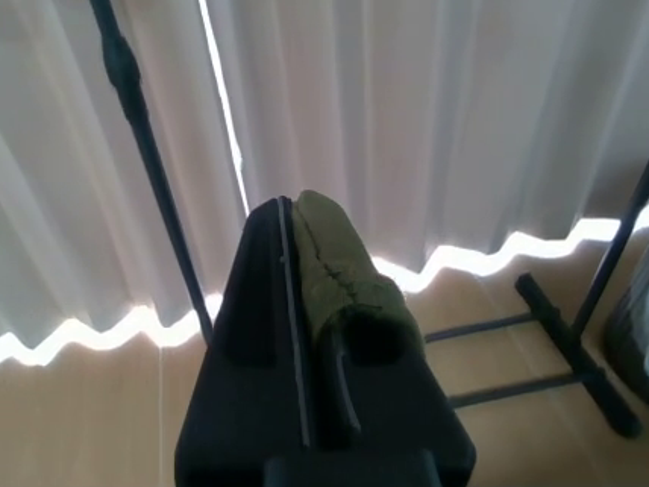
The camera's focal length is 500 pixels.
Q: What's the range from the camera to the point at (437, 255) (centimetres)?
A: 128.2cm
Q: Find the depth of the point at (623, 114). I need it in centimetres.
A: 110.6cm
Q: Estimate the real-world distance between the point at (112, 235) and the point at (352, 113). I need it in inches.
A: 22.1in
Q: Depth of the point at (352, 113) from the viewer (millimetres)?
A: 926mm
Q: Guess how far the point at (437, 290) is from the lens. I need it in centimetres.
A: 125.9cm
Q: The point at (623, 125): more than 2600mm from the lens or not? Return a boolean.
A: False
